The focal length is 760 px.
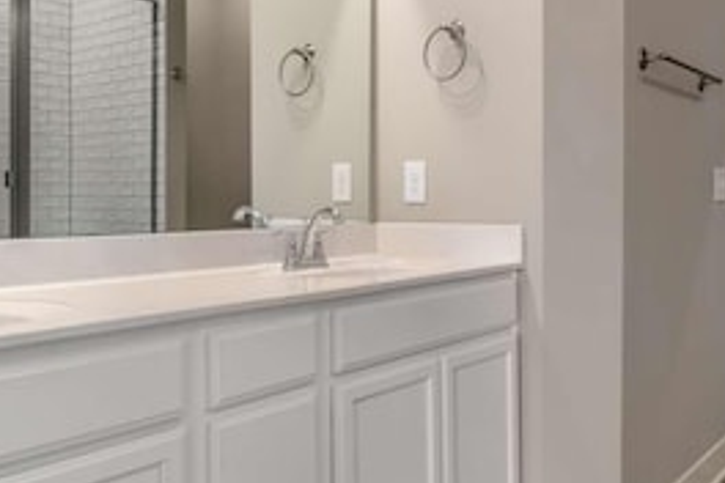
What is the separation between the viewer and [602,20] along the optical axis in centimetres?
202

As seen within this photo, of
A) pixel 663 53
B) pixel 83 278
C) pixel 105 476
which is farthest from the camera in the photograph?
pixel 663 53

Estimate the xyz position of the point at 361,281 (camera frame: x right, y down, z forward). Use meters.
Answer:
(0.01, 0.09, 1.70)

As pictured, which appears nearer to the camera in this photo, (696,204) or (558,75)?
(558,75)

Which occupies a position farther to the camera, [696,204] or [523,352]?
[696,204]

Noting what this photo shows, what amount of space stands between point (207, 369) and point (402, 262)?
0.98m

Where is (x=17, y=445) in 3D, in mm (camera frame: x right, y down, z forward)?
(-469, 282, 1149)

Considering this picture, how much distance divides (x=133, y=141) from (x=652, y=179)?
1.46 m

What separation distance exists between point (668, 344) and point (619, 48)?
0.97m

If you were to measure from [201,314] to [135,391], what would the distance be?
0.16 metres

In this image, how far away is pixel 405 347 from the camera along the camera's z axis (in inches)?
68.7

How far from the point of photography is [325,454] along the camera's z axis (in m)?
1.59

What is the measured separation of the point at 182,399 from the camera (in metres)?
1.34

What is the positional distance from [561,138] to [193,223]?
997 mm

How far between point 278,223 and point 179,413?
97 centimetres

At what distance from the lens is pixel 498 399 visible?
2020 millimetres

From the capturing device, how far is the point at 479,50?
6.96 feet

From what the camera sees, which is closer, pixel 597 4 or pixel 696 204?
pixel 597 4

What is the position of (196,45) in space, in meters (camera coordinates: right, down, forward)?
(-0.42, -0.52, 2.06)

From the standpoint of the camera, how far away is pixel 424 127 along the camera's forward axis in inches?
89.4

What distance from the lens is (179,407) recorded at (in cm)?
134

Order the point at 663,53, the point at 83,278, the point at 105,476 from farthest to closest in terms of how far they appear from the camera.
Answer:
the point at 663,53, the point at 83,278, the point at 105,476

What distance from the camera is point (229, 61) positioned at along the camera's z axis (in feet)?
7.00
